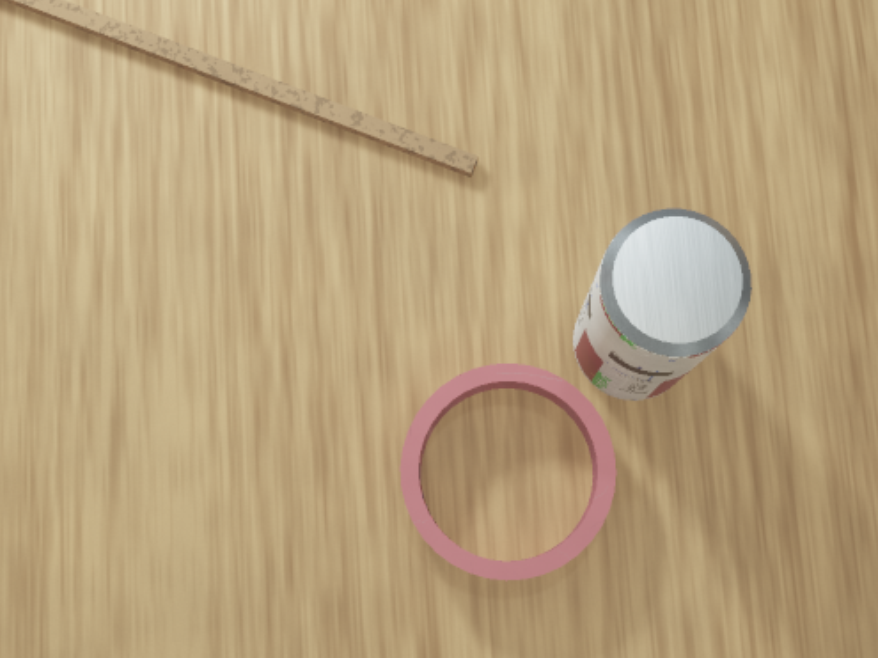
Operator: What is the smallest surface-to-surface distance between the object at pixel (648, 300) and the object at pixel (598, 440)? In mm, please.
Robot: about 9 mm
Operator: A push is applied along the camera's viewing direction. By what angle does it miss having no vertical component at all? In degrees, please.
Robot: about 80°
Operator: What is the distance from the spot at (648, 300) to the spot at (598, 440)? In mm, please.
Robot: about 117 mm
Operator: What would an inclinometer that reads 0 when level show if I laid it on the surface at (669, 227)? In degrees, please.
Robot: about 0°
